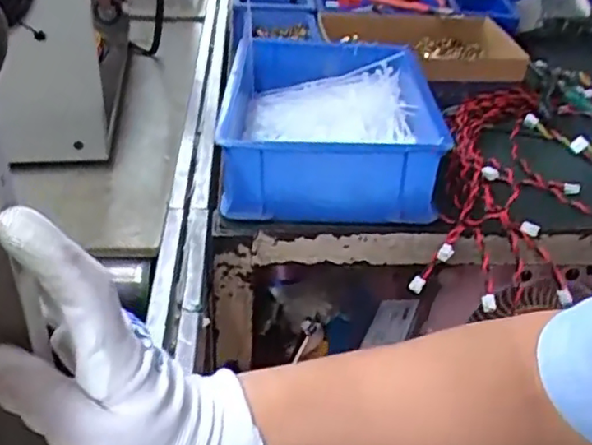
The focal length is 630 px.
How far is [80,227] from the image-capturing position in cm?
62.5

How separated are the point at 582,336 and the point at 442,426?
0.292 feet

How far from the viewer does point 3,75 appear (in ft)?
1.95

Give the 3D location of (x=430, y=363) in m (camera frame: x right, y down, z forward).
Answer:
(0.077, 0.081, 0.356)

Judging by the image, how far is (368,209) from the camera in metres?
0.58

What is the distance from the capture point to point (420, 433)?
343 mm

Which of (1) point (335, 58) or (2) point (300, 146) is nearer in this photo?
(2) point (300, 146)

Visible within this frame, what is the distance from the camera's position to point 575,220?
0.62 meters

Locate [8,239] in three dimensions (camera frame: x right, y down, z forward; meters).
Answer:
(-0.104, 0.006, 0.227)

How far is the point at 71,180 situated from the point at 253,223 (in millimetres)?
213

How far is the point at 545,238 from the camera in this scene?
1.983 feet

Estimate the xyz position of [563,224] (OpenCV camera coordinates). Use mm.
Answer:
(263, 2, 615)

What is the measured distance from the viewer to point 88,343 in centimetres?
26.3

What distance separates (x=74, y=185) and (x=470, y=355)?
0.45 metres

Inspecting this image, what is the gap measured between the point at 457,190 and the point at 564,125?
252 mm

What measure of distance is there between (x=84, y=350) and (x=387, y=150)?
0.33 meters

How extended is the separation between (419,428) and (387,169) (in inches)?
10.00

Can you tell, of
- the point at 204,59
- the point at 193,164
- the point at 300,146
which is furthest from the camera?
the point at 204,59

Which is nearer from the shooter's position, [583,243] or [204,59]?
[583,243]

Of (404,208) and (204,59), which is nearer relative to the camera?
(404,208)

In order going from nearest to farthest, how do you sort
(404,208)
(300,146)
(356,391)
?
(356,391)
(300,146)
(404,208)

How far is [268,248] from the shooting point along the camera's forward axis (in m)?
0.58

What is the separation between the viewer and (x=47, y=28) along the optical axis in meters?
0.58
